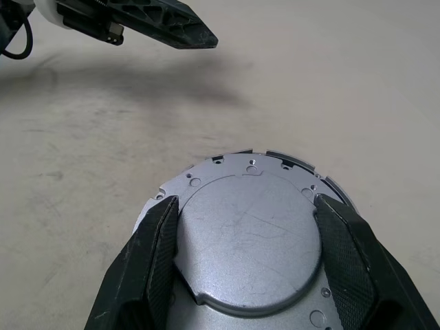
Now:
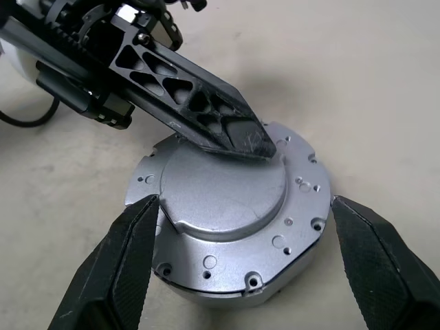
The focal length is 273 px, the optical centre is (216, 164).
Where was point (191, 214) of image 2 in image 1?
moved
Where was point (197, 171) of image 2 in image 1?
moved
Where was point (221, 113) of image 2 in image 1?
moved
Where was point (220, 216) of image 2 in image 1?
moved
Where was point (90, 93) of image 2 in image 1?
moved
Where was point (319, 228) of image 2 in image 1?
moved
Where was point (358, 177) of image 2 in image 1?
hidden
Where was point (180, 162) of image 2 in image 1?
moved
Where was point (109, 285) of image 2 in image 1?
on the gripper
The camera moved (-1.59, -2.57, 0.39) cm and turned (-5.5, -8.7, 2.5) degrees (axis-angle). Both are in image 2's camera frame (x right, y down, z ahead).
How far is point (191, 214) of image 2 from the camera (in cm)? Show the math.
In image 1: it moved, so can't triangulate
Depth by eye ≈ 10.6 cm
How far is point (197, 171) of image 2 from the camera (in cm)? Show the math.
In image 1: it moved, so can't triangulate
Depth by eye ≈ 11.7 cm
